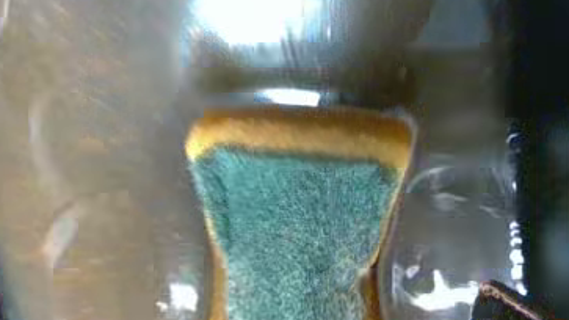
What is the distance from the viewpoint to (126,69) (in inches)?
5.71

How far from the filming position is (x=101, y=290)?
0.176 meters

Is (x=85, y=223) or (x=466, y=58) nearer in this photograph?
(x=466, y=58)

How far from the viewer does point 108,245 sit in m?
0.168

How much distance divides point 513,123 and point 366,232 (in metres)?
0.048

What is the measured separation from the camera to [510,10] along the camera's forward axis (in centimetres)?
12.5

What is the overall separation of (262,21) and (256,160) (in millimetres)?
39

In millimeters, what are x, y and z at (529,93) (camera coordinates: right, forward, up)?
(57, 127, 16)

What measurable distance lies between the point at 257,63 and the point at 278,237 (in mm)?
48

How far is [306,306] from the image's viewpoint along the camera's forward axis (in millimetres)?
136

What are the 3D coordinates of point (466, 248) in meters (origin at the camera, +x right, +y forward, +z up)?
(0.050, 0.152, -0.024)

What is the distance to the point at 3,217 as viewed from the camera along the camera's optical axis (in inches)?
6.68

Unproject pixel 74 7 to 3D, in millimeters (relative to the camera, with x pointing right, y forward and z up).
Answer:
(-61, 140, 45)

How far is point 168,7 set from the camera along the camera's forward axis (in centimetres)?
13.7

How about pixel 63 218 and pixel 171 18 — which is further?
pixel 63 218

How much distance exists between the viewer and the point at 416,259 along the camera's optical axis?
0.155 meters

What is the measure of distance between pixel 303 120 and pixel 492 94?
0.050m

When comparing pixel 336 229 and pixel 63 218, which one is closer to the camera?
pixel 336 229

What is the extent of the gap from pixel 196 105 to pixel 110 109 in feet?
0.091

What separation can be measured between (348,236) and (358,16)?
5.6cm

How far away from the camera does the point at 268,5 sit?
13.4cm
